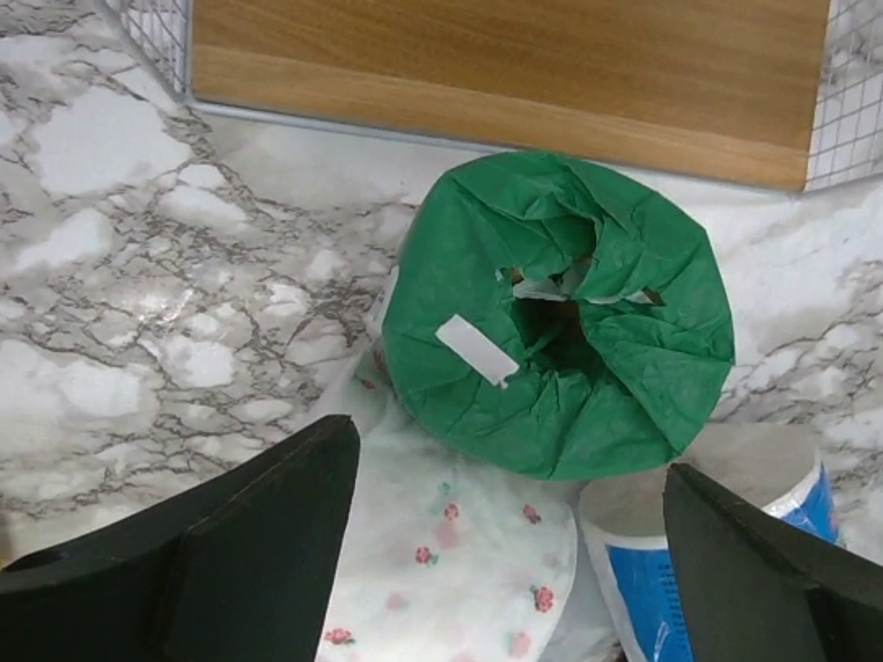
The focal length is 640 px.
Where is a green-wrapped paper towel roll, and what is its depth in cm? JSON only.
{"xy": [559, 341], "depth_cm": 21.9}
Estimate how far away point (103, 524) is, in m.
0.288
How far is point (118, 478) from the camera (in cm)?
28.6
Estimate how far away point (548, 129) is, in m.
0.294
